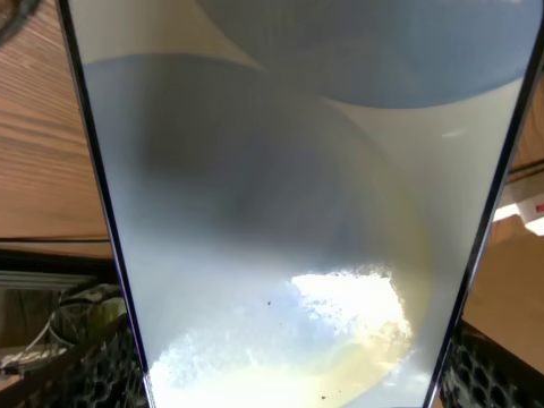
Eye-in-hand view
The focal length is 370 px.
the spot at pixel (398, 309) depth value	7.7 centimetres.
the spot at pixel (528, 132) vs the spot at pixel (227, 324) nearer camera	The spot at pixel (227, 324).
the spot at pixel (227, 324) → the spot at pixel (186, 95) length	4.9 centimetres.
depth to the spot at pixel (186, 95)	6.2 centimetres.
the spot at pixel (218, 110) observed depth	6.3 centimetres.
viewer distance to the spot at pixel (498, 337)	68.6 centimetres.
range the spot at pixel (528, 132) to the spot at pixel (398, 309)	28.5 centimetres.
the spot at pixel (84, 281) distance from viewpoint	39.1 centimetres.
